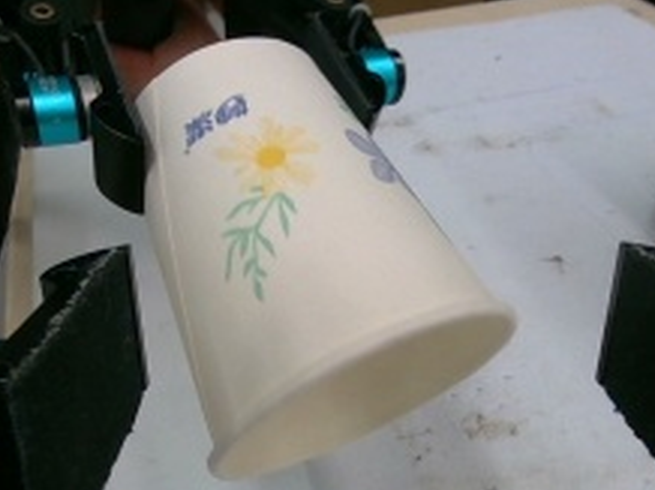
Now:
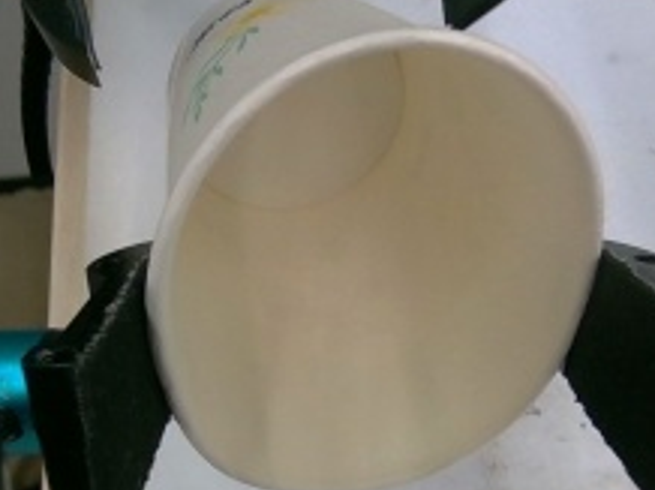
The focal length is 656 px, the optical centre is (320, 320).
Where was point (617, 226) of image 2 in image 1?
[530, 322]
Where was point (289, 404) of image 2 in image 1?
[211, 414]
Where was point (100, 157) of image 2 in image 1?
hidden
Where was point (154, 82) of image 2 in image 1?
hidden
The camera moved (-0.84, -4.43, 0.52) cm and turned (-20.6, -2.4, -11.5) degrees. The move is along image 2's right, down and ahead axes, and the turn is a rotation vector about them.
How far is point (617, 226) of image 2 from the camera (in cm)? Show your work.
Same point in image 1: (530, 322)
Lens distortion: small
Without the rotation = (530, 322) rotated by (20.6, 2.4, 11.5) degrees = (593, 125)
Shift in y = 125 - 226 = -101 px
Pixels from centre = 125 - 320 = -195 px
Depth = (focal length * move down - pixels from centre * move ahead) / shift = (656 * (-4.43) - (-195) * 0.52) / (-101) = (-2906.08 - (-101.4)) / (-101) = -2804.68 / (-101) = 27.8 cm
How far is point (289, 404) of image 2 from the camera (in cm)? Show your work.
Same point in image 1: (211, 414)
Lens distortion: small
Without the rotation = (211, 414) rotated by (20.6, 2.4, 11.5) degrees = (245, 155)
Shift in y = 155 - 404 = -249 px
Pixels from centre = 155 - 320 = -165 px
Depth = (focal length * move down - pixels from centre * move ahead) / shift = (656 * (-4.43) - (-165) * 0.52) / (-249) = (-2906.08 - (-85.8)) / (-249) = -2820.28 / (-249) = 11.3 cm
